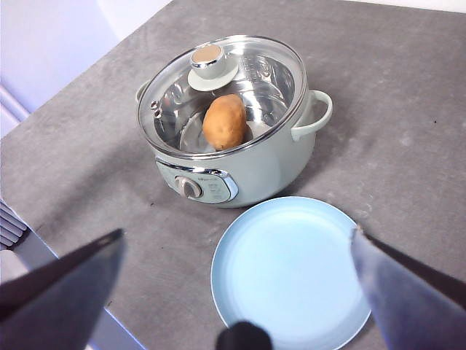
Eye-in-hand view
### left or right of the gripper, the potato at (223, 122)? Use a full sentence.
Aligning the TCP with the potato at (223, 122) requires a shift to the left.

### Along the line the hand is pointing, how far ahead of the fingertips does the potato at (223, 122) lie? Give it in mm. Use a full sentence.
Along the tool axis, the potato at (223, 122) sits beyond the tool tip by 349 mm.

